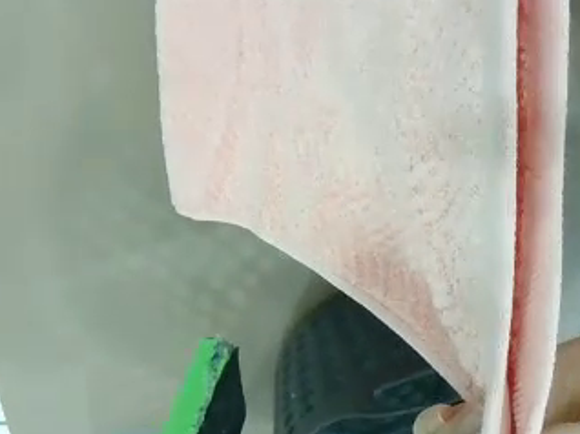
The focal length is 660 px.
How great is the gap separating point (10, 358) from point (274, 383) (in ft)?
0.821

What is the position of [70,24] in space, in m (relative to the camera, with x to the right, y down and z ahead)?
(-0.181, -0.149, 0.498)

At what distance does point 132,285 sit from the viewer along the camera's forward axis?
566 mm

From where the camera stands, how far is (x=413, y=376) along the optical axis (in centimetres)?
38.3

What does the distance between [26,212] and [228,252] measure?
0.179 meters

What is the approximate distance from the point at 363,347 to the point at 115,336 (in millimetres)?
243

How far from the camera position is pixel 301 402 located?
444 mm

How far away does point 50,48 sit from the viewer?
0.502 meters

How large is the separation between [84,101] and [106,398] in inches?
10.71

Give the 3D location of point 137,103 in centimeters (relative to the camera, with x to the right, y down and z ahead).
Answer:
(-12.5, -9.0, 52.2)

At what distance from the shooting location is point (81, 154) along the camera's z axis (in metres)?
0.529

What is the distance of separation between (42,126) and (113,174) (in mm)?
72

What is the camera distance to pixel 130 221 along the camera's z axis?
54.9 cm

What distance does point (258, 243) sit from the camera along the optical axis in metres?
0.564

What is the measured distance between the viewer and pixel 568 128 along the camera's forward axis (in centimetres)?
56.8

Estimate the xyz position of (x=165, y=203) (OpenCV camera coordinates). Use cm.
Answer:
(-10.5, -1.0, 54.7)

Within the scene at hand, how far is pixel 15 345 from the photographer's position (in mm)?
571

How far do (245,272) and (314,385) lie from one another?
0.509ft
